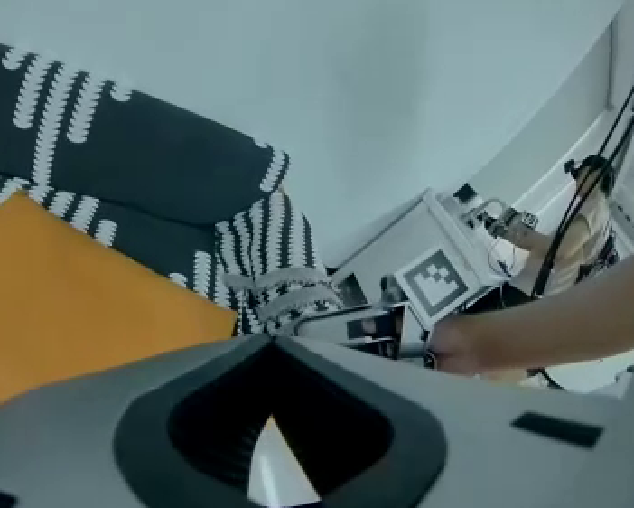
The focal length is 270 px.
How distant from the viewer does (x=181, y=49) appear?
1.471 feet

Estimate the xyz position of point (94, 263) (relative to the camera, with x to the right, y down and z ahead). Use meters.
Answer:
(-0.374, 0.028, 0.374)

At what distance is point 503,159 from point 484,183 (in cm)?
19.5

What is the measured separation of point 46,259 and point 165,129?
398 millimetres

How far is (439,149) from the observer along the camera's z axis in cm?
107.1

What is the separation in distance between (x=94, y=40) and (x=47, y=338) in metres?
0.592

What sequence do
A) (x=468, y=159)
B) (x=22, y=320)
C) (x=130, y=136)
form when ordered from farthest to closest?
(x=468, y=159) → (x=130, y=136) → (x=22, y=320)

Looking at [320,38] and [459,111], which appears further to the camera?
[459,111]

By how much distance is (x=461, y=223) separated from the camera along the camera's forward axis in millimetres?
1372

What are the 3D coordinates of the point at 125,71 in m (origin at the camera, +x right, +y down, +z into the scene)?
(-0.421, -0.404, 0.428)

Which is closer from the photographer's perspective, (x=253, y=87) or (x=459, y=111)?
(x=253, y=87)

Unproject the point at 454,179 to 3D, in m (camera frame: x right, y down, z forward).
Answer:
(0.706, -0.354, 1.313)

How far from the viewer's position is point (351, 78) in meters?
0.675

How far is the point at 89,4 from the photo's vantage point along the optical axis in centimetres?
28.2

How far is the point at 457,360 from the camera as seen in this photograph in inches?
10.87

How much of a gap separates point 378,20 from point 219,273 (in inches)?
31.20

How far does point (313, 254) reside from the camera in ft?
2.385

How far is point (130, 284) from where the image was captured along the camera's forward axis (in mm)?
409

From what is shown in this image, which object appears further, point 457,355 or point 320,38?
point 320,38

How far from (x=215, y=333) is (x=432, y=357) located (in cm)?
37.8

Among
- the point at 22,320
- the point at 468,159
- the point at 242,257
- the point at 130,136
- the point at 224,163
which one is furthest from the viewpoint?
the point at 468,159

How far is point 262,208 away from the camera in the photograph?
783 mm

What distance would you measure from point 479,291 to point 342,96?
0.991 m
